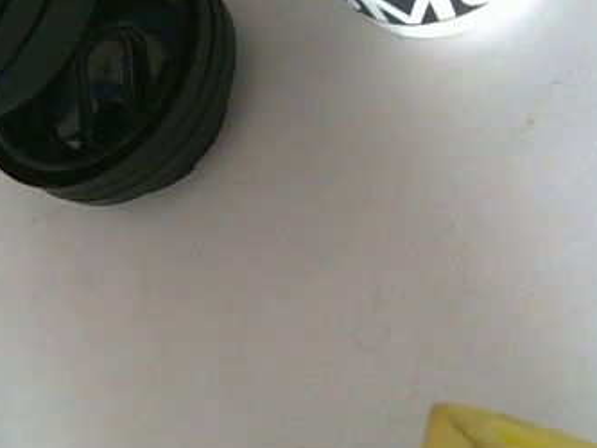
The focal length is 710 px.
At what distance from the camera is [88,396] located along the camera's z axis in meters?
0.230

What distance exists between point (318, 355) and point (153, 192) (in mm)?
77

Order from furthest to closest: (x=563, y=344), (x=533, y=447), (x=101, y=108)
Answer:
(x=101, y=108) → (x=563, y=344) → (x=533, y=447)

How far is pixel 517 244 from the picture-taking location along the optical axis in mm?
193

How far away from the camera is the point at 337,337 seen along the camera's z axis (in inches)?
8.06

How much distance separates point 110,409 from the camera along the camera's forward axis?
226 mm

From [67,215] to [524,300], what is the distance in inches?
6.12

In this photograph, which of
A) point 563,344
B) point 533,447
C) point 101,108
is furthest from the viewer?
point 101,108

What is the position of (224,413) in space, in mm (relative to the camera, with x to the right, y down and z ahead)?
(-22, 56, 212)

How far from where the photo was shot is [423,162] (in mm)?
207

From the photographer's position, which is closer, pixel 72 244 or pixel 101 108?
pixel 101 108

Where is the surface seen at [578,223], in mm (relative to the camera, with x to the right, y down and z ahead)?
(69, -1, 189)

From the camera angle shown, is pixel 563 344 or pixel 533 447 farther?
pixel 563 344

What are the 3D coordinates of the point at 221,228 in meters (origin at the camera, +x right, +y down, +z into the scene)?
(-0.025, 0.001, 0.226)

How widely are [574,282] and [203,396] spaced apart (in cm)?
10.7

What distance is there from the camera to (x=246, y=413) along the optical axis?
20.9 centimetres

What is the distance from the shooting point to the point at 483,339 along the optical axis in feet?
0.626

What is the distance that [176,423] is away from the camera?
216mm

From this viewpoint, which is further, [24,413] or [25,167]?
[24,413]

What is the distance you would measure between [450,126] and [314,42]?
0.054 m

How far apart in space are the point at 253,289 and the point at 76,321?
0.225 feet

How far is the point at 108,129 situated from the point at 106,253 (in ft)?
0.169

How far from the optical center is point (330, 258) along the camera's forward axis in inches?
8.29
